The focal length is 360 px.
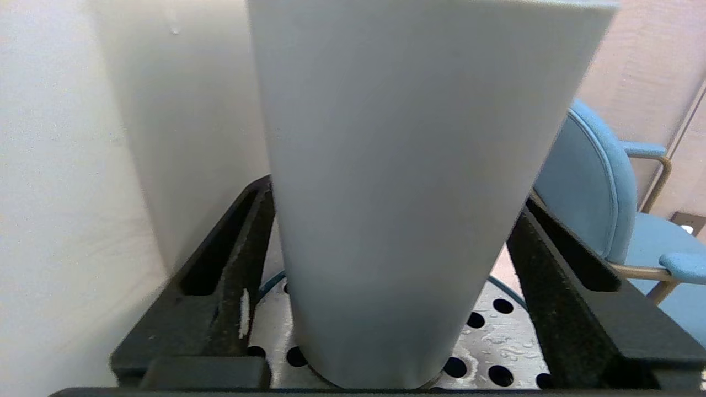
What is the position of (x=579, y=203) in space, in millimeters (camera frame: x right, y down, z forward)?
(404, -2, 637)

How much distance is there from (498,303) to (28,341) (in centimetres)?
17.4

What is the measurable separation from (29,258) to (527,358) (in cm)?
16.4

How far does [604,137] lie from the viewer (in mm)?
620

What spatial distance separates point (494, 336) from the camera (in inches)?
6.08

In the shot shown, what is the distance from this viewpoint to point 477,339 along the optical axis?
0.503ft

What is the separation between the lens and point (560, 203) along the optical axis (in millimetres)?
700

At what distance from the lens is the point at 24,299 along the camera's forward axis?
0.081 meters

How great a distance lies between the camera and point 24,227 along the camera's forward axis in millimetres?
76

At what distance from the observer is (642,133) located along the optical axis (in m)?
1.216

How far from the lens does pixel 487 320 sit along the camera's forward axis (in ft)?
0.534

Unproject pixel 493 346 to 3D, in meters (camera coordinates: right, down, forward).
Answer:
(0.059, 0.059, 0.150)

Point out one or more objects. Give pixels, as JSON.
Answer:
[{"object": "cup", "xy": [408, 182]}]

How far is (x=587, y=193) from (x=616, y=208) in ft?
0.215
